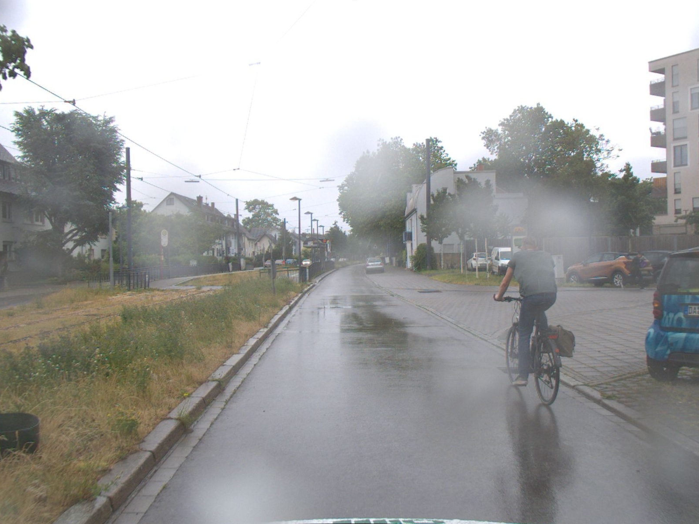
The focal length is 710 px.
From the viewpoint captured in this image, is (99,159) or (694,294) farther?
(99,159)

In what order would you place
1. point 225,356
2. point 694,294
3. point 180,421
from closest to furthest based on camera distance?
point 180,421, point 694,294, point 225,356

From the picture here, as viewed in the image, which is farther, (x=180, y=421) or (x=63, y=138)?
(x=63, y=138)

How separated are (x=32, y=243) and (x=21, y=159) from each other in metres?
5.75

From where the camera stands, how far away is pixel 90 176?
4969cm

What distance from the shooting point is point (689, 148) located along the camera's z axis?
77379mm

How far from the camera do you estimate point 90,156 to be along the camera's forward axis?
2041 inches

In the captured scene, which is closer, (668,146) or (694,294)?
(694,294)

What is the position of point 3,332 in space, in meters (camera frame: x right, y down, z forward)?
(-7.91, 1.54, 16.19)

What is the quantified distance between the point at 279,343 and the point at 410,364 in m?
3.54

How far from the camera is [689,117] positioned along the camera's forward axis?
7720 cm

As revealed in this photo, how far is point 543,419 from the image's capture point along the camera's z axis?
7.58m

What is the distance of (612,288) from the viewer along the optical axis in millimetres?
6884

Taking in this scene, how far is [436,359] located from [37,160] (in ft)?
156

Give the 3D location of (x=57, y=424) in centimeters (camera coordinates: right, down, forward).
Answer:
(-224, 119, 543)

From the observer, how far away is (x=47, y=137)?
4946cm

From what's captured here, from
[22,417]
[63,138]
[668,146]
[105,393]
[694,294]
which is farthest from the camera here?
[668,146]

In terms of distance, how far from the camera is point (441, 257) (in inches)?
2333

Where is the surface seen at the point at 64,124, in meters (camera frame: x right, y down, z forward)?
(-20.63, -9.49, 50.96)

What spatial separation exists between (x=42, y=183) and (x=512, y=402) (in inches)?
1951

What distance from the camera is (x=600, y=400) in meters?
7.69

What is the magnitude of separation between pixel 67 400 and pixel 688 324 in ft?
21.7

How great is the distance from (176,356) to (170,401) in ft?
8.19
